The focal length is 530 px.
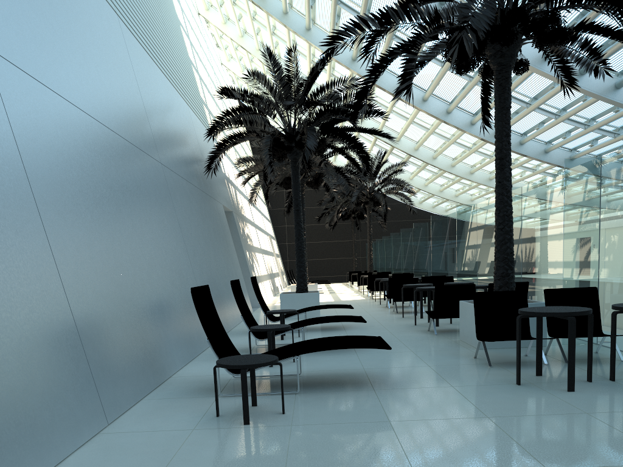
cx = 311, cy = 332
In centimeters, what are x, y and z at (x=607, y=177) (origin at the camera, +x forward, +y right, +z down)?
(726, 405, -212)

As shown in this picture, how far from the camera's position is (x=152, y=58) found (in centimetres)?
1096

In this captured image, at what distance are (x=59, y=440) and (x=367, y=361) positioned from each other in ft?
13.9

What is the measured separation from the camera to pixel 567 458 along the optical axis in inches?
136

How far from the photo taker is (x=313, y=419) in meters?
4.59

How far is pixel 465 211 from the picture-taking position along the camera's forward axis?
1305 cm

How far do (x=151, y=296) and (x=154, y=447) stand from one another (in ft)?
10.5

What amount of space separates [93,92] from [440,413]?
5764 mm

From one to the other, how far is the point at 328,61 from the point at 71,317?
11.5 metres

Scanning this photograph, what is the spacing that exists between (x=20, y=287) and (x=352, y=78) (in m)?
11.3

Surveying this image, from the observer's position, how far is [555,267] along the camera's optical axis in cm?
895

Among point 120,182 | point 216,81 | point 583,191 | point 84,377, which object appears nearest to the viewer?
point 84,377

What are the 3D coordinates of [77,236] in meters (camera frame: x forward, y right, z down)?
(5.07, -2.24, -0.91)

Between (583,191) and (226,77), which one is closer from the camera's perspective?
(583,191)

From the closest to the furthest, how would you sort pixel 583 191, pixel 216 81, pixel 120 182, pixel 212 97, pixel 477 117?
pixel 120 182 < pixel 583 191 < pixel 477 117 < pixel 212 97 < pixel 216 81

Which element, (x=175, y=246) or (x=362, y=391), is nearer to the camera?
(x=362, y=391)

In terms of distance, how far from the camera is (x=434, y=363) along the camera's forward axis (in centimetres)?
681

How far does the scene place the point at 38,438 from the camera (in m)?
3.60

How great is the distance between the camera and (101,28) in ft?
25.7

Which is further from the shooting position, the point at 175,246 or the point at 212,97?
the point at 212,97

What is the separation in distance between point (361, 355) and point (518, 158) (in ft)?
59.0

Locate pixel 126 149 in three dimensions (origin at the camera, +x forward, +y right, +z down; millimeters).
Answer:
(7443, -2591, -2568)

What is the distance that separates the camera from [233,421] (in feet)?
15.2
